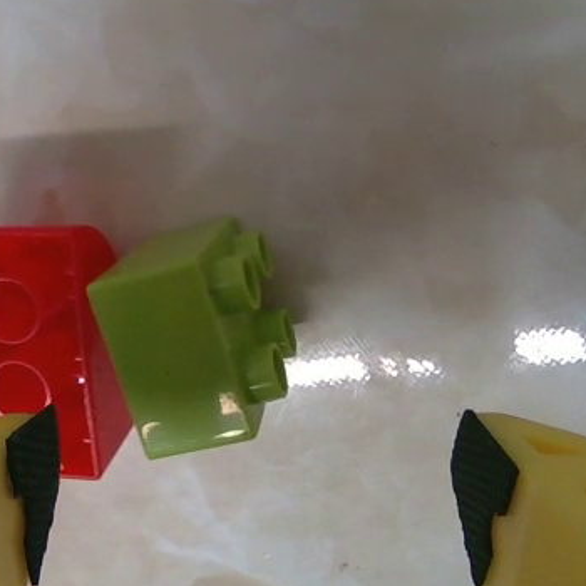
**Question:** Suppose this picture is shown in a mirrored, selfie-style preview. Does the red brick at 7,325 appear on the right or left side of the lone lime brick at 191,334?
a. right b. left
**Answer:** a. right

**Question:** Starting from the centre of the picture, which direction leads away from the red brick at 7,325, right or left?
a. left b. right
**Answer:** b. right

**Question:** Which half of a non-mirrored copy of this photo contains the lone lime brick at 191,334, left or right?
a. left b. right
**Answer:** a. left

